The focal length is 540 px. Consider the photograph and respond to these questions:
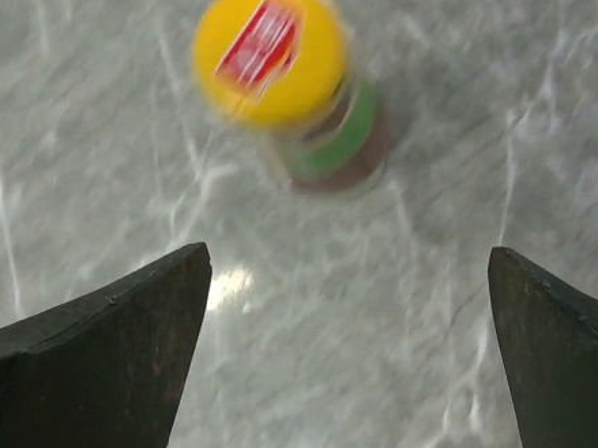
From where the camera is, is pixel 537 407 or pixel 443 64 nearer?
pixel 537 407

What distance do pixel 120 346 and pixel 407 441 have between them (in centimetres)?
23.2

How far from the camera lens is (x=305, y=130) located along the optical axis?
0.121 m

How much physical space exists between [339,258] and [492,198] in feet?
0.296

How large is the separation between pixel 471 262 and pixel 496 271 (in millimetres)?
157

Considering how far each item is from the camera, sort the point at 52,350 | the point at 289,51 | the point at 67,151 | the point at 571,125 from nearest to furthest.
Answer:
1. the point at 52,350
2. the point at 289,51
3. the point at 571,125
4. the point at 67,151

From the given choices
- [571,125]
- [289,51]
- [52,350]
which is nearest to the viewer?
[52,350]

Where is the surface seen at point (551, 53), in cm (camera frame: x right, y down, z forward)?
(13.9, -9.4, 27.7)

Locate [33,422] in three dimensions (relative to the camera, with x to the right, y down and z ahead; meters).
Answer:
(-0.036, 0.027, 0.079)

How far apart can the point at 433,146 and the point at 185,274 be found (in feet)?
0.628

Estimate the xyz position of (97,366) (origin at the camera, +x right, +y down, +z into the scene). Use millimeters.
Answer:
(-33, 24, 95)

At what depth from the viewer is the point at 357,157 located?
177 mm

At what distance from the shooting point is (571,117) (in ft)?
0.904

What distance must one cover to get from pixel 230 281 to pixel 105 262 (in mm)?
73

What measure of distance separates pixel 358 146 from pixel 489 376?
18.1 centimetres

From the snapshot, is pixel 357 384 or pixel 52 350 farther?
pixel 357 384

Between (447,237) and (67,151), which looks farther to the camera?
(67,151)

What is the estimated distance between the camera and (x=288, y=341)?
303 millimetres

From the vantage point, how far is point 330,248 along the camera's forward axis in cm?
29.8

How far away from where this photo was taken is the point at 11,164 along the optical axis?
32.7cm

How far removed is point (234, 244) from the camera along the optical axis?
0.307 metres

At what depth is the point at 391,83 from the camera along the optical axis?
291 millimetres

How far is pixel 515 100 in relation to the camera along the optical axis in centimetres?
28.0
